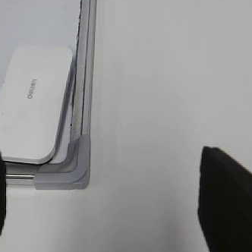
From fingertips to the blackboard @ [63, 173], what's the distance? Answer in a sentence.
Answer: The gap is 8.6 inches.
